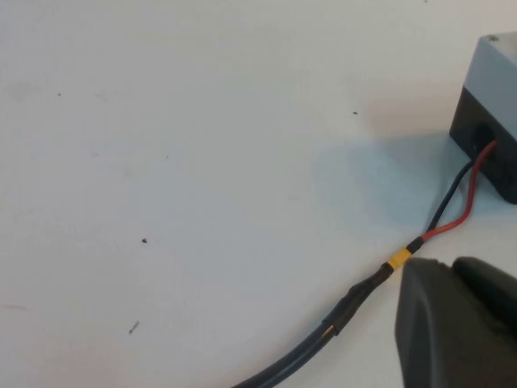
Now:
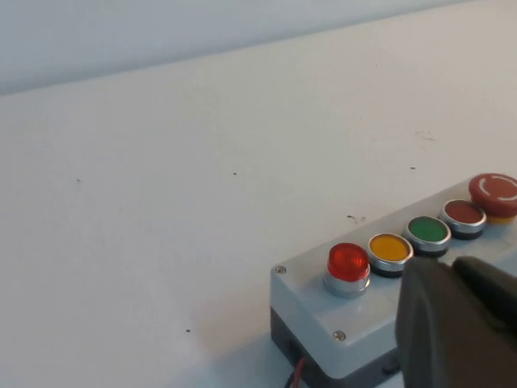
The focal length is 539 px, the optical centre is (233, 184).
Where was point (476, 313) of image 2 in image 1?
on the gripper
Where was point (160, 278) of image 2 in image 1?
[329, 70]
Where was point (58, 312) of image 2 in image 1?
[223, 77]
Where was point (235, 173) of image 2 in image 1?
out of view
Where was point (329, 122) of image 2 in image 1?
out of view
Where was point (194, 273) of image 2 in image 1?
[366, 71]
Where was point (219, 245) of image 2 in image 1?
[397, 54]
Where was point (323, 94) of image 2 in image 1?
out of view
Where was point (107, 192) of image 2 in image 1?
out of view
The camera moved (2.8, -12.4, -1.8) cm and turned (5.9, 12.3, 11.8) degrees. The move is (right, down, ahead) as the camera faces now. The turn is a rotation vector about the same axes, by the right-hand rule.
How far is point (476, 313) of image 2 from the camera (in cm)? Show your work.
Same point in image 1: it moves with the camera, so can't triangulate
Estimated depth ≈ 9.0 cm
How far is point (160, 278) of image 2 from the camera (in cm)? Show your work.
Same point in image 1: (329, 70)
Lens distortion: small
With the camera's turn undone = (329, 70) rotated by (-5.9, -12.3, -11.8) degrees = (193, 123)
Parallax in y = 123 - 278 = -155 px
Pixels from centre = 123 - 184 = -61 px
Depth = (focal length × move down - pixels from centre × move ahead) / parallax = (539 × (-12.4) - (-61) × (-1.8)) / (-155) = (-6683.6 - 109.8) / (-155) = -6793.4 / (-155) = 43.8 cm
